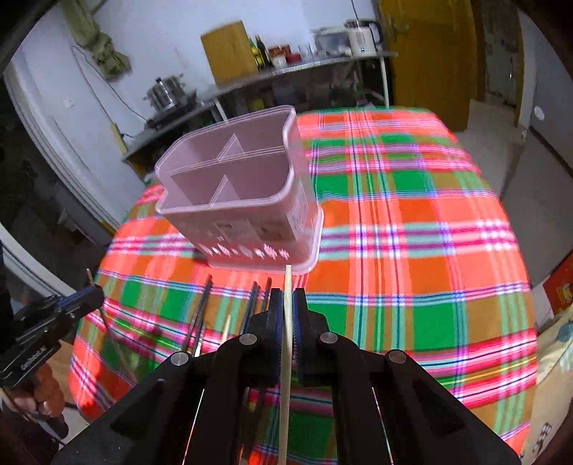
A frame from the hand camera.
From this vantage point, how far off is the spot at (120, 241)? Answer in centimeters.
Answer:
39.3
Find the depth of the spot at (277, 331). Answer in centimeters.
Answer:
8.2
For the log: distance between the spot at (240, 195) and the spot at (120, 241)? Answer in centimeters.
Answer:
37.0
